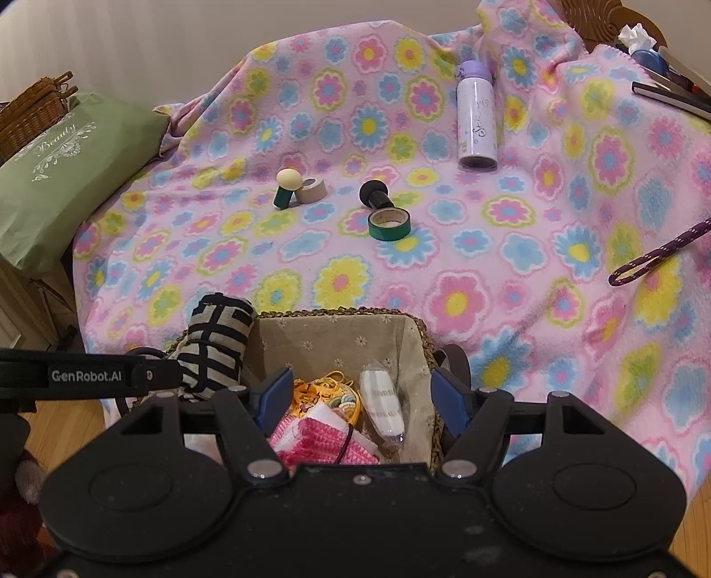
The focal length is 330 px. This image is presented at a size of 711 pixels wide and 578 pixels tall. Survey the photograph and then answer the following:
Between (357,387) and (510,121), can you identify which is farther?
(510,121)

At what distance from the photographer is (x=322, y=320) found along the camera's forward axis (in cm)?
29.3

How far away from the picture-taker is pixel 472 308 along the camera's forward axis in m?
0.285

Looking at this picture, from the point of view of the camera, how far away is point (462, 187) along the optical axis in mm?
444

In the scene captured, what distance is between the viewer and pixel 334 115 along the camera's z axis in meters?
0.517

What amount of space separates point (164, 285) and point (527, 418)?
42.3 cm

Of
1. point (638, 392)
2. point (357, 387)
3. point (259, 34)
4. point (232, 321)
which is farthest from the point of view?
point (259, 34)

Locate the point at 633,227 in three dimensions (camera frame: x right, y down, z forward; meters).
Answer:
(0.236, -0.057, 0.219)

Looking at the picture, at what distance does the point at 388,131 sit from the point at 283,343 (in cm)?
39.8

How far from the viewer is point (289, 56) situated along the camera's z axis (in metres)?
0.483

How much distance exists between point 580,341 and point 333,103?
0.517 meters

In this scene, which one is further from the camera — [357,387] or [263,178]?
[263,178]

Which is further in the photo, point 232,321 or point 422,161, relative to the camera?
point 422,161

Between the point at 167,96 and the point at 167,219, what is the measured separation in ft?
1.164

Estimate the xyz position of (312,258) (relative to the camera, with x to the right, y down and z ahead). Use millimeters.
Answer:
(-57, -36, 350)

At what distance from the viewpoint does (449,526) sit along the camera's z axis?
0.042 meters

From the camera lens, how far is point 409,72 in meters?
0.471

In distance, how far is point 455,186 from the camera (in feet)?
1.484

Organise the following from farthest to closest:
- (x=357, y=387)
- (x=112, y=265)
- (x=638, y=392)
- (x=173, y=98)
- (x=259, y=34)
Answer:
(x=173, y=98) > (x=259, y=34) > (x=112, y=265) > (x=357, y=387) > (x=638, y=392)

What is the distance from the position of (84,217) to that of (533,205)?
0.714 metres

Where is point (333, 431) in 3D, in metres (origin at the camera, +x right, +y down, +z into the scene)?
(-0.021, 0.092, 0.206)

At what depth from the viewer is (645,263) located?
179 mm

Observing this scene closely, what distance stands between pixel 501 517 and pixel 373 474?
25 millimetres
